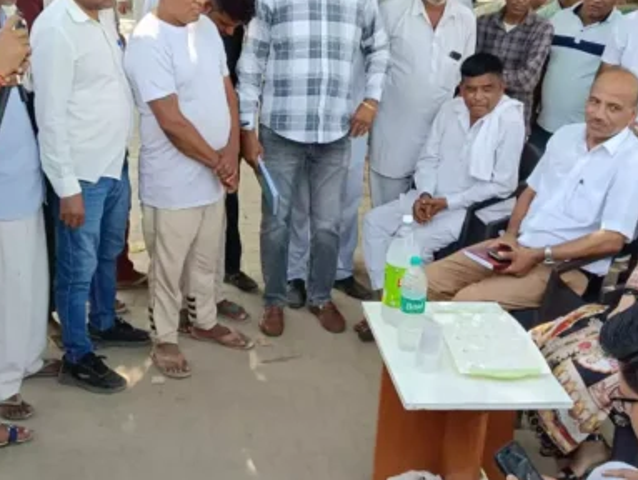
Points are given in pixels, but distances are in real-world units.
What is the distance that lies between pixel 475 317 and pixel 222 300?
170 centimetres

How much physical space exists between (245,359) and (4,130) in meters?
1.57

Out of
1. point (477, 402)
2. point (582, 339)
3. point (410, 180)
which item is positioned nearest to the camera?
point (477, 402)

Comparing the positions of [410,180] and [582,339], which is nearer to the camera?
[582,339]

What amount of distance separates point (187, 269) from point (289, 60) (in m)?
1.08

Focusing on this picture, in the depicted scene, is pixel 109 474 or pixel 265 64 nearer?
pixel 109 474

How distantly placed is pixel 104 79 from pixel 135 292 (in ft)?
5.16

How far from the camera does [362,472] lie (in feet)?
10.7

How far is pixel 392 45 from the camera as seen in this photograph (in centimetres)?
442

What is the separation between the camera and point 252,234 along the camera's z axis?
18.0 feet

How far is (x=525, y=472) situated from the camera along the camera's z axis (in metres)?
1.91

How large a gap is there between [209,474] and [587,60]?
2.95 metres

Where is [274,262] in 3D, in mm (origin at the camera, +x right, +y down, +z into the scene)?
(-226, 113, 4292)

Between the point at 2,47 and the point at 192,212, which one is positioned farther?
the point at 192,212

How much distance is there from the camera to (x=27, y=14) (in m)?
4.83

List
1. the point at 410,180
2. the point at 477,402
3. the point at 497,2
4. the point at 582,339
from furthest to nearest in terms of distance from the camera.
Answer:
the point at 497,2, the point at 410,180, the point at 582,339, the point at 477,402

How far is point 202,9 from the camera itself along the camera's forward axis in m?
3.60

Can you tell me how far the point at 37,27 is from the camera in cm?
327

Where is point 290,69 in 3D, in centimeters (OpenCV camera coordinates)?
(-13, -79, 399)

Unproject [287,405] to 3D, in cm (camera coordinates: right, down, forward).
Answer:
(-14, 72, 370)

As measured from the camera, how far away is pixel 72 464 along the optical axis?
321 cm

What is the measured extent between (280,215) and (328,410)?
1035 mm

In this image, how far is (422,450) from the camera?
121 inches
